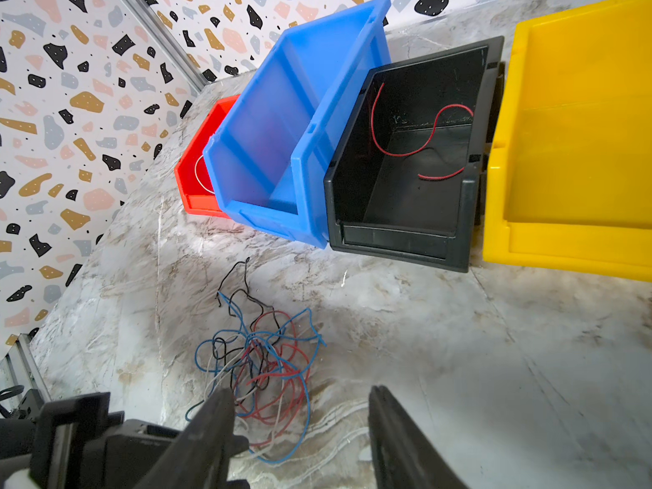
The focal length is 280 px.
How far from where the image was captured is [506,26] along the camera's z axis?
363 millimetres

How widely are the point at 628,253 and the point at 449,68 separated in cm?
19.3

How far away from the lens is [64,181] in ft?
1.906

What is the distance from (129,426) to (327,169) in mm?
226

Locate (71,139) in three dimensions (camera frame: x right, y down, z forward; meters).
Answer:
(-0.578, -0.223, 0.581)

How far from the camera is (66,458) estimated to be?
125mm

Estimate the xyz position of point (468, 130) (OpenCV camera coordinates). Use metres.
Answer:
(0.149, -0.112, 0.308)

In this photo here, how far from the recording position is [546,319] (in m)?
0.210

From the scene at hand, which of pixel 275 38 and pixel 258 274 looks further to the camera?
pixel 275 38

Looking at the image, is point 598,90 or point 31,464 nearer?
point 31,464

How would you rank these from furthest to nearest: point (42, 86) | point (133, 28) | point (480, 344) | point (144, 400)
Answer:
point (133, 28) → point (42, 86) → point (144, 400) → point (480, 344)

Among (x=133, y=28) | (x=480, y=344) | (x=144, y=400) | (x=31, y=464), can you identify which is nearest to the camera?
(x=31, y=464)

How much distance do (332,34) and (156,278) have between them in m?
0.418

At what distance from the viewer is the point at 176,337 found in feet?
1.161

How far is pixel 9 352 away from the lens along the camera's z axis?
1.770ft

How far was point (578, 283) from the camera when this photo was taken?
0.213 metres

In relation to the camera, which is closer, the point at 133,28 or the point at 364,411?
the point at 364,411

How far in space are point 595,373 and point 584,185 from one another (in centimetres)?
13.3

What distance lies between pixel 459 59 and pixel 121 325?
1.786ft

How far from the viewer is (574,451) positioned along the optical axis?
0.580 ft

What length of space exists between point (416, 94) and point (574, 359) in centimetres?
25.1

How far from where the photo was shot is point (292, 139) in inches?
16.20

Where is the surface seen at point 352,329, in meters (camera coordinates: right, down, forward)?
(0.023, 0.073, 0.263)
